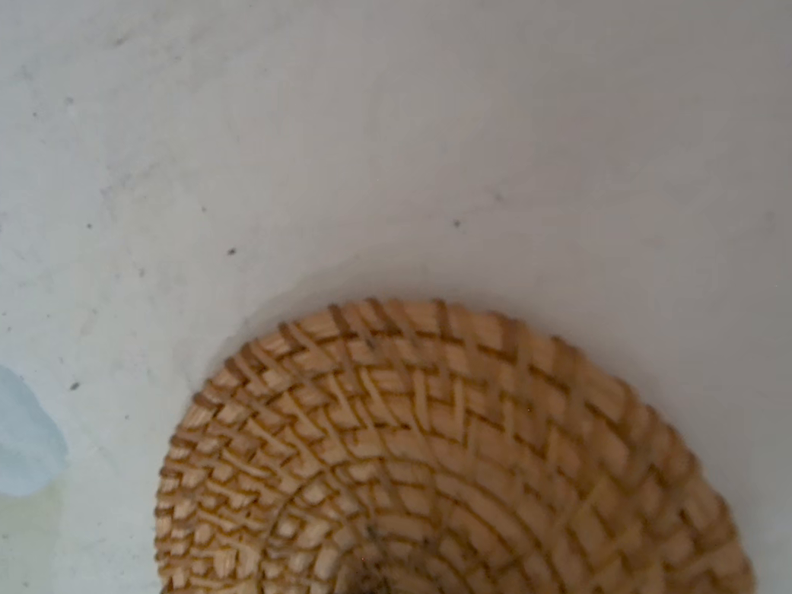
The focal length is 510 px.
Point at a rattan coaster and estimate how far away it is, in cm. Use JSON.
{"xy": [410, 449], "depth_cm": 8.5}
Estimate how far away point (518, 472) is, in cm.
8.1
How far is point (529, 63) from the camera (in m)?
0.08
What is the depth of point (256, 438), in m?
0.10
